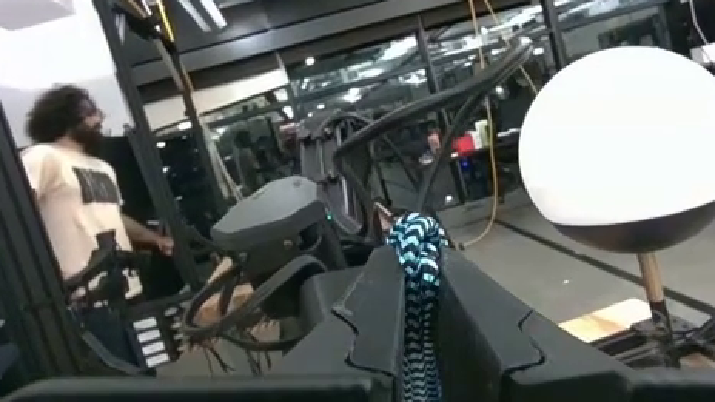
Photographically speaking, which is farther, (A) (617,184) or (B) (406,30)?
(B) (406,30)

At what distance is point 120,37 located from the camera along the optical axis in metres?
1.660

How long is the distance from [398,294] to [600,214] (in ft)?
1.343

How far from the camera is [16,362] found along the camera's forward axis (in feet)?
9.814

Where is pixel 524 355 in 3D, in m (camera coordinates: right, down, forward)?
(0.021, 0.019, 0.062)

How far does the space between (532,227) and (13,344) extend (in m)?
3.766

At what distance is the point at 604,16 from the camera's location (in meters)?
4.813

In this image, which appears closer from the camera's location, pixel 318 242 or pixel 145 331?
pixel 318 242

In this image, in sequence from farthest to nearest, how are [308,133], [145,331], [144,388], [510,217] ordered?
[510,217] > [145,331] > [308,133] > [144,388]

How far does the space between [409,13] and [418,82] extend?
2.154ft

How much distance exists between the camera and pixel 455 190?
186.38 inches

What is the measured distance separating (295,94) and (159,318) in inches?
138.38

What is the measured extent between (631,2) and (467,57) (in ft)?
5.700

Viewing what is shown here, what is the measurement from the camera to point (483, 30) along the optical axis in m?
4.796

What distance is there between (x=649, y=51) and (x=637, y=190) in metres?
0.138

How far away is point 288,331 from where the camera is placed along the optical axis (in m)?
0.311

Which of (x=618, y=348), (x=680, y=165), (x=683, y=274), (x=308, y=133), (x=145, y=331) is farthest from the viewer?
(x=683, y=274)

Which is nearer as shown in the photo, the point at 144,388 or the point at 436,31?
the point at 144,388

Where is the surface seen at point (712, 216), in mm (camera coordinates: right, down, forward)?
(314, 14, 429)

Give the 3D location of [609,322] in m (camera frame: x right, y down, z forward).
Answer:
(0.385, 0.186, 0.753)

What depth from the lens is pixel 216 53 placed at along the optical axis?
4762 millimetres

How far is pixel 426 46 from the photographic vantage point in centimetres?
482.4

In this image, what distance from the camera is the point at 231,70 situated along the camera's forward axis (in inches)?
190.52
